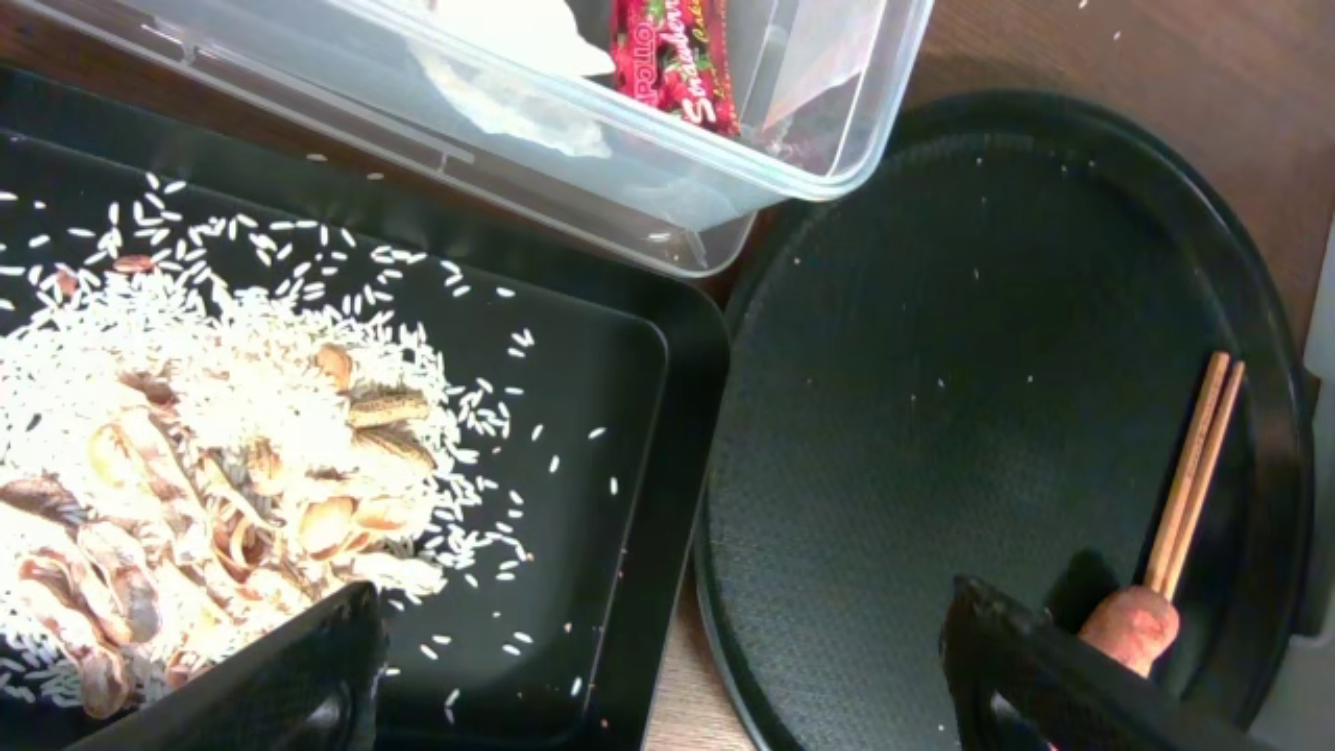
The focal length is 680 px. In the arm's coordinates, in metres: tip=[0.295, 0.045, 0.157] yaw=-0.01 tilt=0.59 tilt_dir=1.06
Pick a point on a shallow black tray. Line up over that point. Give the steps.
Shallow black tray: at (585, 418)
Spot straight below the gripper: (537, 491)
Error right in the picture ≈ 0.017 m
Error up in the picture ≈ 0.027 m
Picture right, in the arm's axes = (cos(yaw), sin(yaw)) = (cos(-0.01), sin(-0.01)) = (1.000, -0.010)
Picture up, in the arm's axes = (-sin(yaw), cos(yaw)) = (0.010, 1.000)
Move = error right × picture right + error up × picture up = 0.017 × (1.000, -0.010) + 0.027 × (0.010, 1.000) = (0.017, 0.027) m
Goal = tip + move = (0.295, 0.045) + (0.017, 0.027) = (0.312, 0.072) m
Length of the move = √(0.017² + 0.027²) = 0.032 m
Already lined up (within 0.02 m)? 0.032 ≥ 0.02, so no
